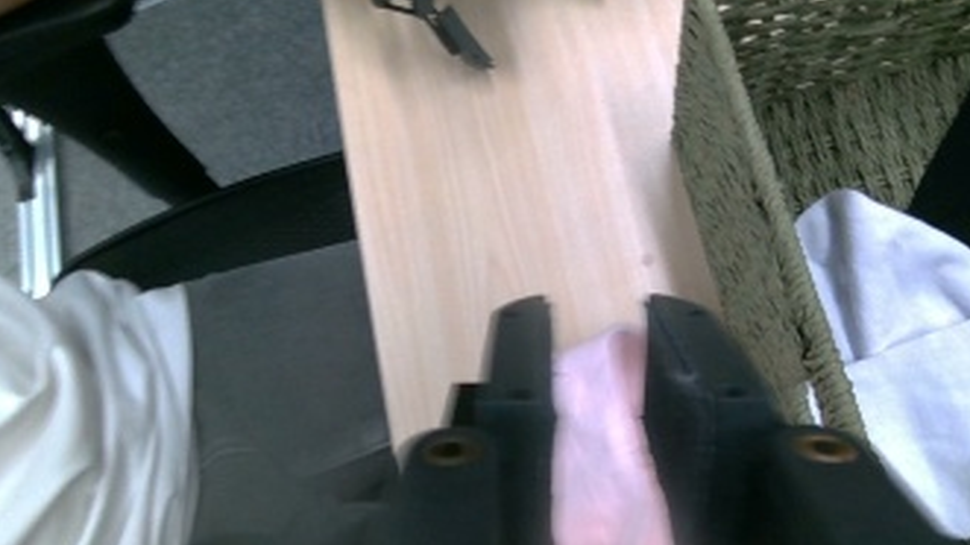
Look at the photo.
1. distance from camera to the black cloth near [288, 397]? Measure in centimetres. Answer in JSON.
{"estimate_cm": 43.8}
